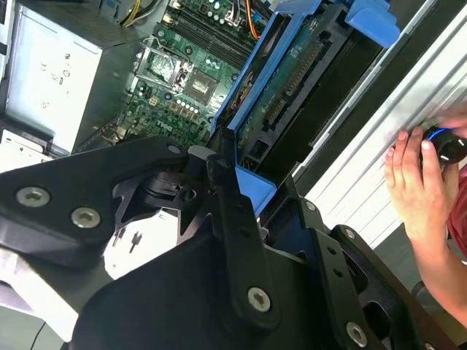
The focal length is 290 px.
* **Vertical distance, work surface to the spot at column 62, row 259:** 16.0in
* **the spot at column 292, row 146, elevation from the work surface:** 13.1in
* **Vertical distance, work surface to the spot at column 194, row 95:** 0.7in
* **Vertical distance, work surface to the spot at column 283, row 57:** 12.0in
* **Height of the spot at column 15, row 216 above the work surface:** 16.0in
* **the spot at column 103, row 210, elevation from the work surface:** 15.6in
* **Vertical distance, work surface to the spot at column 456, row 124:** 2.0in
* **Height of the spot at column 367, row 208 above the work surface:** 0.0in
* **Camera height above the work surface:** 17.8in
